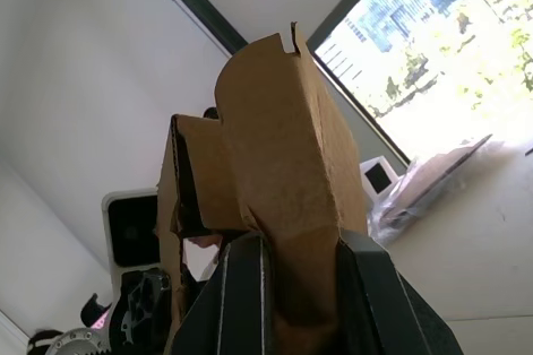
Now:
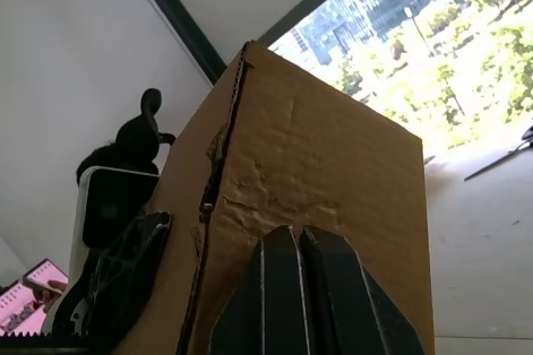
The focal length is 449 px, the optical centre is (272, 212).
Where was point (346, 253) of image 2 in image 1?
on the gripper
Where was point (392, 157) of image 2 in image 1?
moved
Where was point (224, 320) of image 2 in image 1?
on the gripper
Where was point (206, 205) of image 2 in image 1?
moved
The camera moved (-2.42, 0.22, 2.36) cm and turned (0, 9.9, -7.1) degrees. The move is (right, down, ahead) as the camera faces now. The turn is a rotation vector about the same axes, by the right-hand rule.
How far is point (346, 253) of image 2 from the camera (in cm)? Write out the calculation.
Match in image 1: it moves with the camera, so can't triangulate
Depth ≈ 8.0 cm
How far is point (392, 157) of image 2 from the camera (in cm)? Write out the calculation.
Match in image 1: it moved, so can't triangulate
Depth ≈ 13.5 cm
